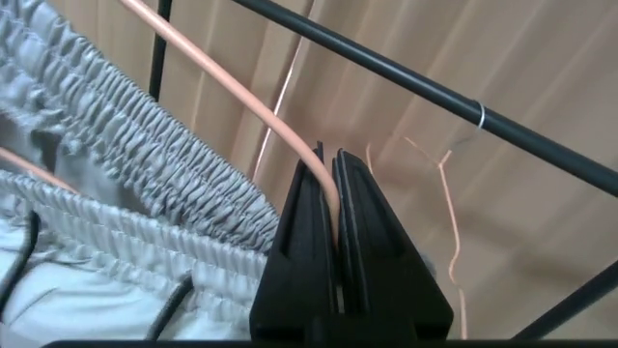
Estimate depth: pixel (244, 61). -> 64.7 centimeters.
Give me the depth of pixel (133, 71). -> 75.2 centimeters.
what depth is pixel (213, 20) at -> 62.6 centimeters.
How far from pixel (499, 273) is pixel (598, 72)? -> 43.4 centimeters.
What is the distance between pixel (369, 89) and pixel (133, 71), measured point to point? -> 56.7 centimeters.
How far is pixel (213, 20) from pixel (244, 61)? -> 9.8 centimeters.
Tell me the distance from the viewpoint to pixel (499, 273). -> 69.0 centimeters.
